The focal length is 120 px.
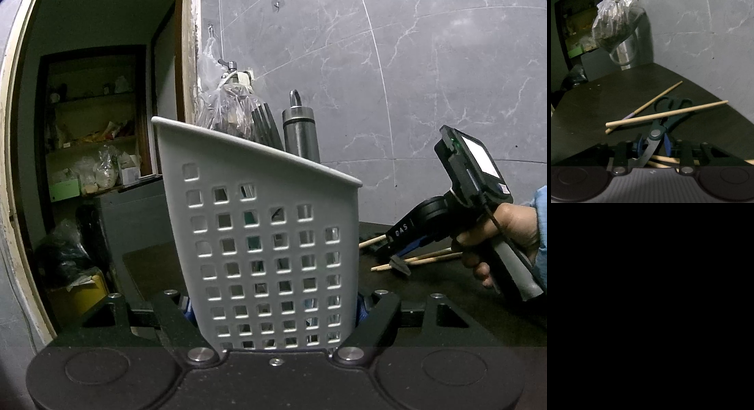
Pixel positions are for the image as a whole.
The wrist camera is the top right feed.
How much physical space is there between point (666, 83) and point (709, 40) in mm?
169

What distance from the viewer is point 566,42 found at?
4.303ft

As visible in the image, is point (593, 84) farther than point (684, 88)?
Yes

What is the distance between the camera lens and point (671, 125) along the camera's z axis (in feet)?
0.604

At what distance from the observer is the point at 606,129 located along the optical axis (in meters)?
0.210

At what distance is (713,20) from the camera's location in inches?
6.51

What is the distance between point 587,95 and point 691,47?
36.5 centimetres

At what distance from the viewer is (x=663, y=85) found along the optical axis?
323 millimetres

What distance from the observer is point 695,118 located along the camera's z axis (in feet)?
0.649

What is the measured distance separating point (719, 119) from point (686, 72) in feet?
0.658

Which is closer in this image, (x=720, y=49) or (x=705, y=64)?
(x=720, y=49)

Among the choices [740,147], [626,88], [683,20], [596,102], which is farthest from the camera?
[626,88]

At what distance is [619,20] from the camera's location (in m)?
0.365

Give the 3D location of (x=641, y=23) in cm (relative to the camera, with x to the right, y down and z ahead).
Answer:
(-6.1, -42.4, 51.9)

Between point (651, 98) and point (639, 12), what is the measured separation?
0.406 meters

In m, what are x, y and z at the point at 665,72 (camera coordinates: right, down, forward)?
(0.046, -0.104, 0.405)

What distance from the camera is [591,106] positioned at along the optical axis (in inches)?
11.61
